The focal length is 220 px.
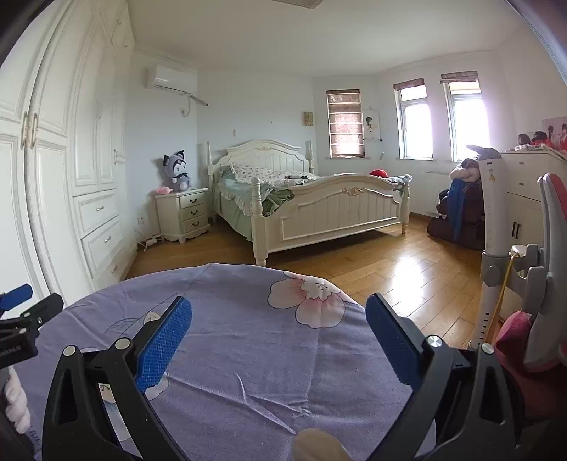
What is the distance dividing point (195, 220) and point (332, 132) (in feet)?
9.50

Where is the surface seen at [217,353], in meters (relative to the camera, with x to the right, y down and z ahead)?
(-0.071, 0.137, 0.222)

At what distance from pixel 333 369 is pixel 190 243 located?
2.44 m

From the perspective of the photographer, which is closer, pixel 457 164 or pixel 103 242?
pixel 103 242

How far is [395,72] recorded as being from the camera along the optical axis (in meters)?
2.52

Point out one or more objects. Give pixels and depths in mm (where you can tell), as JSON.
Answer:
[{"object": "wooden floor", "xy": [408, 270], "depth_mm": 1461}, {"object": "white dresser", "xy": [532, 177]}]

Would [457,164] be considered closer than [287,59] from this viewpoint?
Yes

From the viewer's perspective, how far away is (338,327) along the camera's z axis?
0.25 meters

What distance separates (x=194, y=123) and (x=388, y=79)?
336.6 cm

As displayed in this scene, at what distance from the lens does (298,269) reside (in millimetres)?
1637

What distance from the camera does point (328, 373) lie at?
18.3 cm

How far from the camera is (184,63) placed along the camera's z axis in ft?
7.25

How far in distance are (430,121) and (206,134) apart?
11.424ft

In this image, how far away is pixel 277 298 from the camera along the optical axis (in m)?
0.32

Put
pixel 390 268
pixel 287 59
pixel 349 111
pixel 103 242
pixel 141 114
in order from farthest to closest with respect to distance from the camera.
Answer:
pixel 349 111, pixel 287 59, pixel 141 114, pixel 390 268, pixel 103 242

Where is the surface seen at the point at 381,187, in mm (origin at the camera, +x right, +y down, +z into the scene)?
(1031, -490, 1977)

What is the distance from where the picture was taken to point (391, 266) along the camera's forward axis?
60.66 inches

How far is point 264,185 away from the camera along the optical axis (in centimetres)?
155.7
